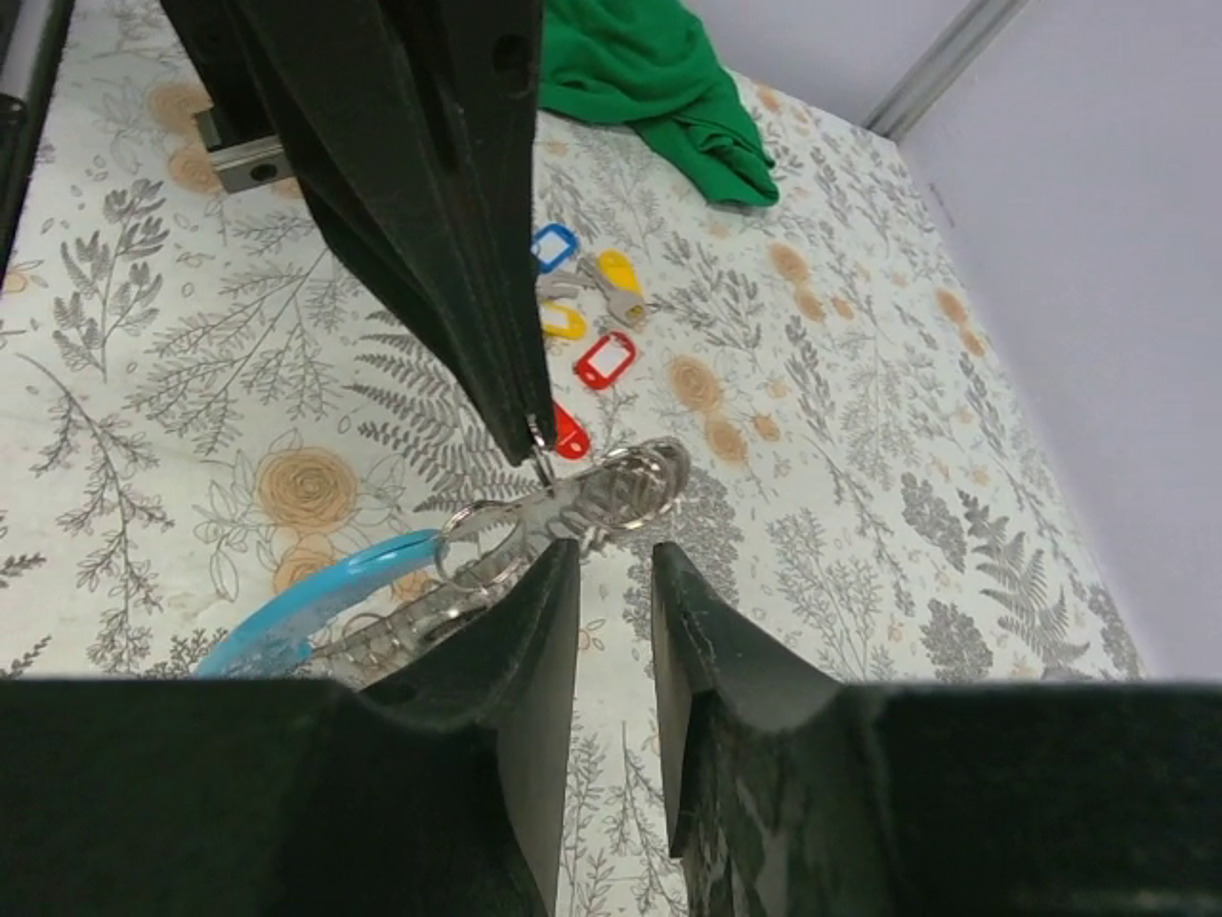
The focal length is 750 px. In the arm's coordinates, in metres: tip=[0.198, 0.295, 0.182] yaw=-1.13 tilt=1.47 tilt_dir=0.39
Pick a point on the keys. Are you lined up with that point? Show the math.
Keys: at (623, 302)
Where the gripper would land if lowered straight down: (397, 746)
Offset right in the image: about 0.091 m
Offset up in the image: about 0.269 m
Image right, in the arm's axes = (cos(yaw), sin(yaw)) = (cos(-1.13), sin(-1.13)) = (0.427, -0.904)
Image up, in the arm's axes = (-sin(yaw), cos(yaw)) = (0.904, 0.427)
Move = offset right * image right + offset up * image up = 0.091 * (0.427, -0.904) + 0.269 * (0.904, 0.427) = (0.282, 0.033) m
Goal = tip + move = (0.198, 0.295) + (0.282, 0.033) = (0.480, 0.328) m
Distance to move = sqrt(0.282^2 + 0.033^2) = 0.284 m
Lined up (within 0.02 m)? 0.284 >= 0.02, so no
